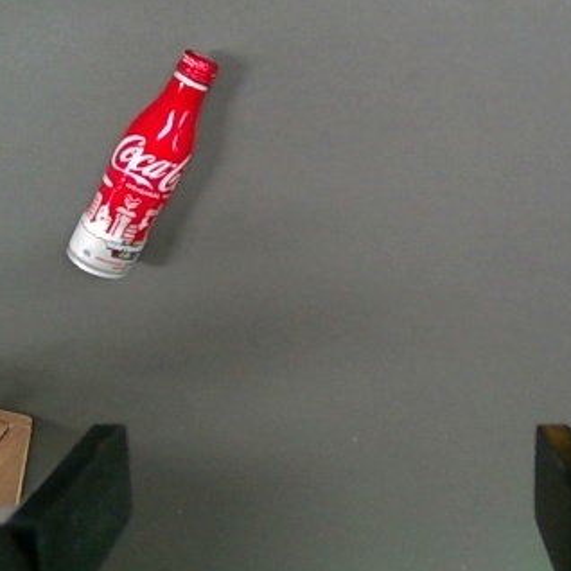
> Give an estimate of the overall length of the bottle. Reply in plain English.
Roughly 0.194 metres.
